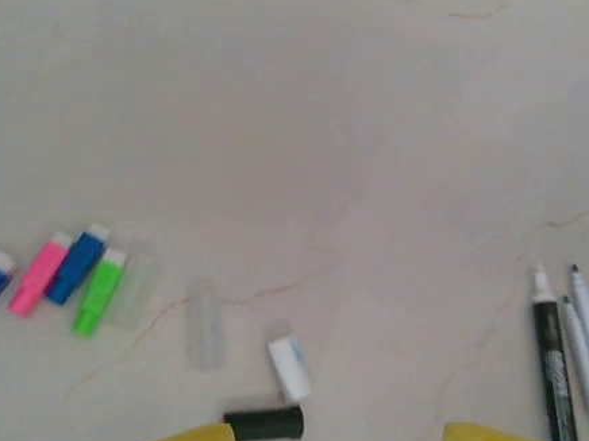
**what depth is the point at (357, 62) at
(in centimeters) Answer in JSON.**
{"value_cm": 35.6}

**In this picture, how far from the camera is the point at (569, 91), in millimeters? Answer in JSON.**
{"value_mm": 407}

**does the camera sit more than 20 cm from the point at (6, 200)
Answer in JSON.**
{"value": true}

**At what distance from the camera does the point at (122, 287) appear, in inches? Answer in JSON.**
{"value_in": 10.5}

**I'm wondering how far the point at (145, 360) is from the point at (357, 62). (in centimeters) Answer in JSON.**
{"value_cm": 22.9}

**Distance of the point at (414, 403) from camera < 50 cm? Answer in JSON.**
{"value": true}

